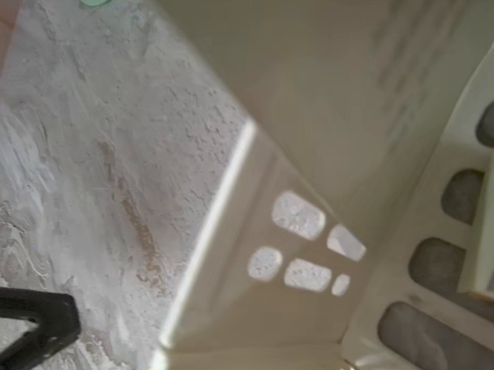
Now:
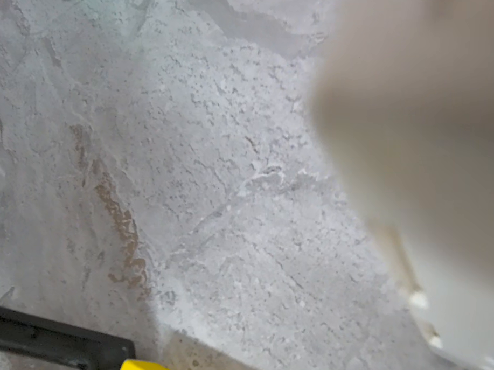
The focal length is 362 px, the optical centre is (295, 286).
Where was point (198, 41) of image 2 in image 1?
[189, 77]
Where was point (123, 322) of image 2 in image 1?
[148, 312]
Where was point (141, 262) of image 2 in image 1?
[157, 268]
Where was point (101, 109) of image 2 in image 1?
[120, 130]
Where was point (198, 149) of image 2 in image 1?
[192, 180]
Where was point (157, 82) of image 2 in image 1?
[160, 111]
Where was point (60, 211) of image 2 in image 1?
[98, 218]
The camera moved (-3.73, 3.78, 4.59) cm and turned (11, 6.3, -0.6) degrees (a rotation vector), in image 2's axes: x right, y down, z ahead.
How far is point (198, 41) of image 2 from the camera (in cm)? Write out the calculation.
In image 1: (189, 77)
Lens distortion: small, but non-square pixels can throw off triangulation
Depth ≈ 17.5 cm
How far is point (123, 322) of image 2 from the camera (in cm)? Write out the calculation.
In image 1: (148, 312)
Lens distortion: small
Without the rotation = (148, 312) rotated by (-11, -6.3, 0.6) degrees = (92, 385)
Parallax in y = 385 - 322 = 63 px
Pixels from centre = 385 - 286 = 99 px
Depth = (focal length · move down - pixels from centre · move ahead) / parallax = (362 · 3.78 - 99 · 4.59) / 63 = (1368.36 - 454.41) / 63 = 913.95 / 63 = 14.5 cm
